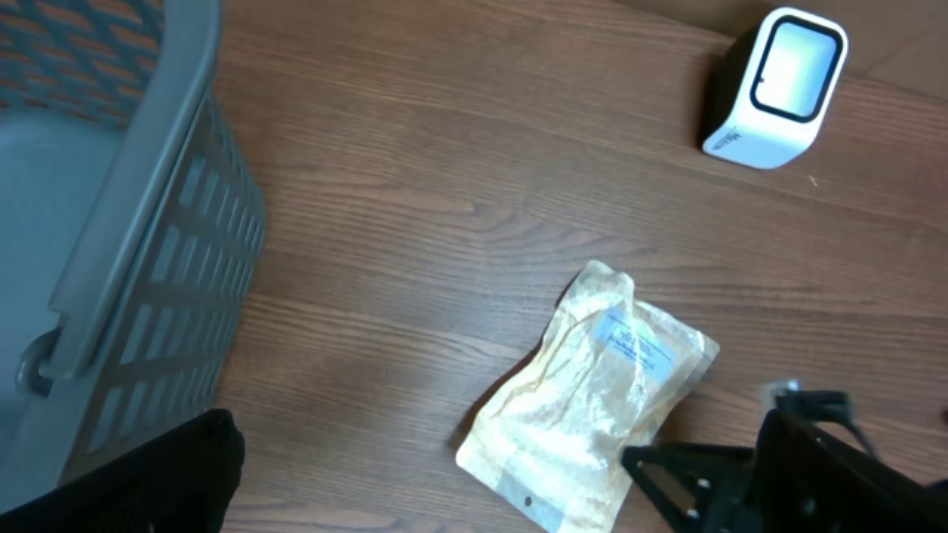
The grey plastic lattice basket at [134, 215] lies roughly 14.1 cm from the fingertips.
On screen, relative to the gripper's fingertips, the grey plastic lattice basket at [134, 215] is higher.
